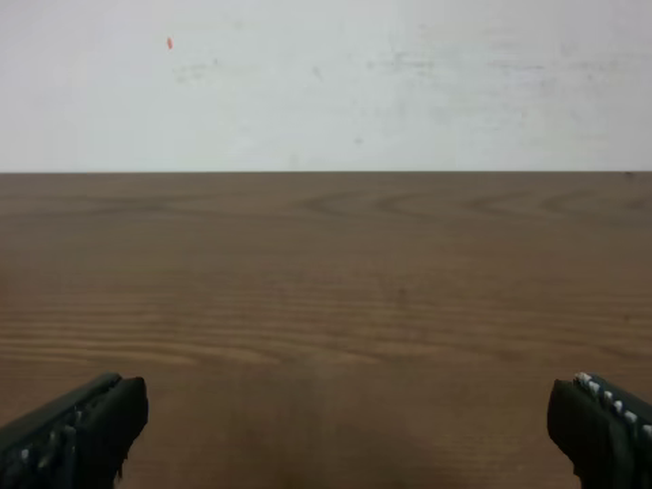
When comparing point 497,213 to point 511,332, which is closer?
point 511,332

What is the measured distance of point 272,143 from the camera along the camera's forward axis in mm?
607

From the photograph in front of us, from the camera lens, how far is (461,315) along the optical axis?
363 mm

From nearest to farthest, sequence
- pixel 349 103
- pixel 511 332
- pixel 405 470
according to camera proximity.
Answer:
pixel 405 470 → pixel 511 332 → pixel 349 103

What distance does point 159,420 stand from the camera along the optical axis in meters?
0.29

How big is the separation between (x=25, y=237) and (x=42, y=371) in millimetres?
228

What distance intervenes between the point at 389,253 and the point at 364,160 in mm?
210

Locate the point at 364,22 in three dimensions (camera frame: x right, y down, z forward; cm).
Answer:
(4.7, -26.7, 52.6)

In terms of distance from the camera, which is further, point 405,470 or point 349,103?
point 349,103

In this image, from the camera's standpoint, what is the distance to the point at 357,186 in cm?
57.9

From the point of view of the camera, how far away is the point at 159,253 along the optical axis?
45.8 centimetres

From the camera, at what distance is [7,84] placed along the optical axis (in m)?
0.58

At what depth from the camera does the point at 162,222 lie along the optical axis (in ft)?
1.69

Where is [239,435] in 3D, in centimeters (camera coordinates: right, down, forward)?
(-5.4, 12.0, 27.9)

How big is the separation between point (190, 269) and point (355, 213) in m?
0.20

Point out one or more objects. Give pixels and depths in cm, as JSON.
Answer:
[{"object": "wall", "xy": [458, 82], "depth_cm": 55.6}]

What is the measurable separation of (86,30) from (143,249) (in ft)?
0.96

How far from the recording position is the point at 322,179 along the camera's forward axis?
23.72 inches
